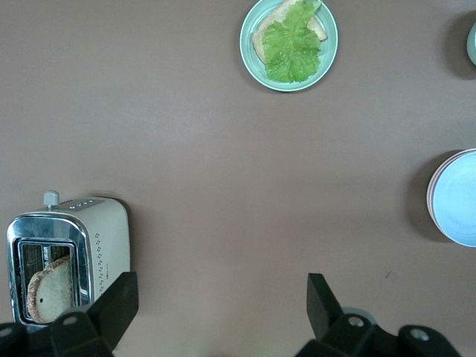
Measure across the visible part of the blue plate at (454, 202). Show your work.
Real size ≈ 16.6 cm
Edge pixels: (453, 160), (453, 240)
Size in the image = 240 − 160 = 80 px
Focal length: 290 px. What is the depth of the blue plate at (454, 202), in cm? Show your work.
Depth = focal length × real size ÷ size in the image = 290 × 16.6 ÷ 80 = 60.2 cm
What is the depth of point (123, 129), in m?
0.65
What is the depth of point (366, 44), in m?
0.60
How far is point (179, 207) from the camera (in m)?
0.67
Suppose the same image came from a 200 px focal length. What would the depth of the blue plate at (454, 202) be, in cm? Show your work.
Depth = focal length × real size ÷ size in the image = 200 × 16.6 ÷ 80 = 41.5 cm
